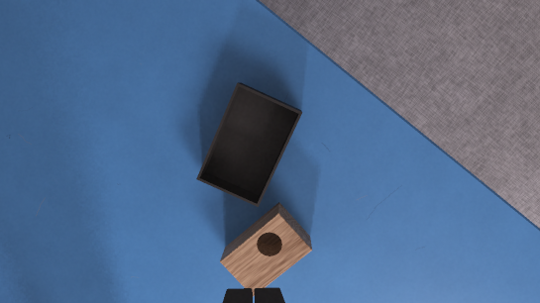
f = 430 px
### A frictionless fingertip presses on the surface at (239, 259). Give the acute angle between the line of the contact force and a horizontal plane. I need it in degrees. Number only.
90

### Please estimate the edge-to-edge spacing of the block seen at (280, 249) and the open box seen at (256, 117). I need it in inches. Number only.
0.6

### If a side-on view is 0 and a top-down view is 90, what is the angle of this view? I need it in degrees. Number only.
81

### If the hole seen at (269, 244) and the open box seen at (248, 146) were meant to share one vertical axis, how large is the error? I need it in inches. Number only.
3.3

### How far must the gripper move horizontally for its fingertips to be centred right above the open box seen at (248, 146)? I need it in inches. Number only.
1.3

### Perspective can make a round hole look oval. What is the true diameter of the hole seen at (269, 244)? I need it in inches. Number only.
0.8

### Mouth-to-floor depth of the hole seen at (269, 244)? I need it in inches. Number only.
1.0

